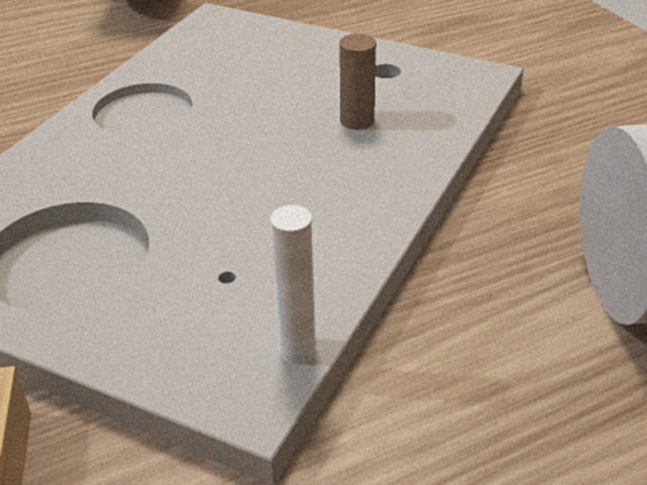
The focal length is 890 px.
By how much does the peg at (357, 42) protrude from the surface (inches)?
roughly 1.3 inches

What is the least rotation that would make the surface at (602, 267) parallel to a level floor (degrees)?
roughly 90°

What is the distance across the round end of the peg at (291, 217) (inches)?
roughly 0.4 inches

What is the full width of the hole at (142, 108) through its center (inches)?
roughly 1.5 inches

